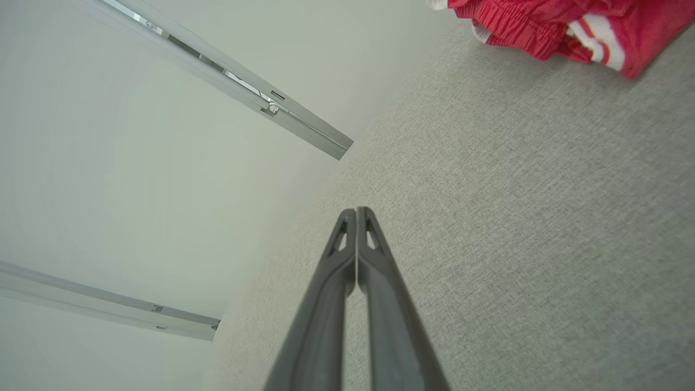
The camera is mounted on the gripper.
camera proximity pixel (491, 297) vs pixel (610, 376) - pixel (610, 376)
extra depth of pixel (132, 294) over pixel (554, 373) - 94.5 cm
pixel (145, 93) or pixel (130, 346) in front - pixel (145, 93)
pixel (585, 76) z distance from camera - 16.7 cm
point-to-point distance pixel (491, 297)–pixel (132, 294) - 136.7 cm
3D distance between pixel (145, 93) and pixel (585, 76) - 81.1 cm
